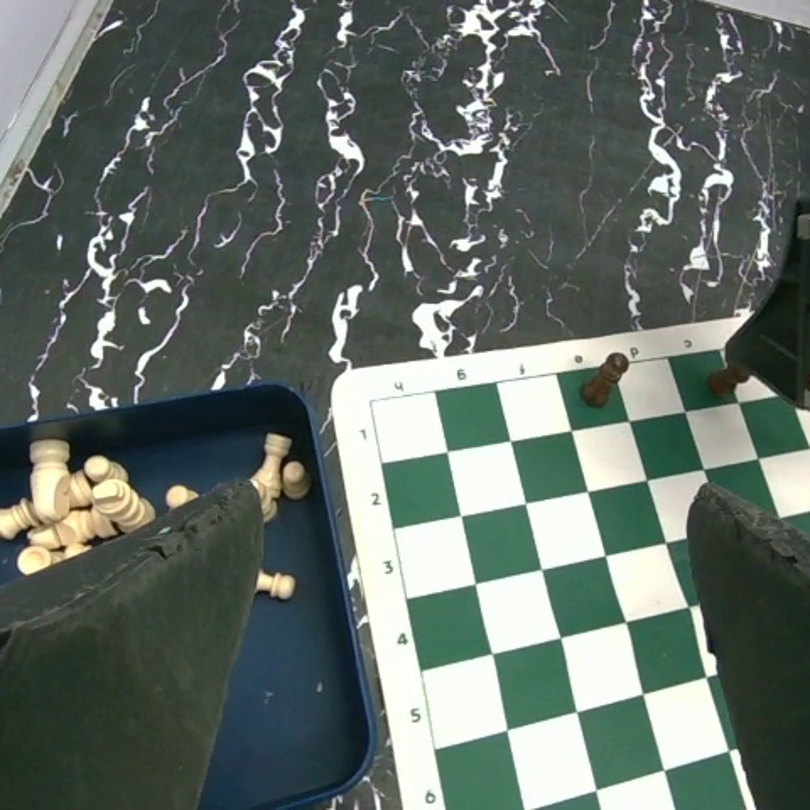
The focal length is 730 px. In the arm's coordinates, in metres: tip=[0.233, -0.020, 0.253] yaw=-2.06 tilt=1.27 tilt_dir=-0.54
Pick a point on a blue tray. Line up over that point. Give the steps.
Blue tray: pixel (296, 726)
Spot straight below the gripper: (396, 626)
Offset right in the picture ≈ -0.046 m
Offset up in the picture ≈ -0.047 m
Picture right, in the arm's axes = (cos(yaw), sin(yaw)) = (cos(-2.06), sin(-2.06)) = (-0.470, -0.883)
Picture up, in the arm's axes = (-sin(yaw), cos(yaw)) = (0.883, -0.470)
Move = offset right × picture right + offset up × picture up = -0.046 × (-0.470, -0.883) + (-0.047) × (0.883, -0.470) = (-0.020, 0.063) m
Target = tip + move = (0.233, -0.020) + (-0.020, 0.063) = (0.213, 0.043) m
Length of the move = √((-0.020)² + 0.063²) = 0.066 m
Lined up to begin with (within 0.02 m)? 0.066 ≥ 0.02, so no
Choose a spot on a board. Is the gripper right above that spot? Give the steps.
Board: pixel (520, 488)
Spot straight below the gripper: (396, 626)
Offset right in the picture ≈ 0.064 m
Offset up in the picture ≈ 0.076 m
Picture right, in the arm's axes = (cos(yaw), sin(yaw)) = (cos(-2.06), sin(-2.06)) = (-0.470, -0.883)
Picture up, in the arm's axes = (-sin(yaw), cos(yaw)) = (0.883, -0.470)
Move = offset right × picture right + offset up × picture up = 0.064 × (-0.470, -0.883) + 0.076 × (0.883, -0.470) = (0.037, -0.092) m
Target = tip + move = (0.233, -0.020) + (0.037, -0.092) = (0.270, -0.112) m
Length of the move = √(0.037² + (-0.092)²) = 0.099 m
Lined up (within 0.02 m)? 0.099 ≥ 0.02, so no
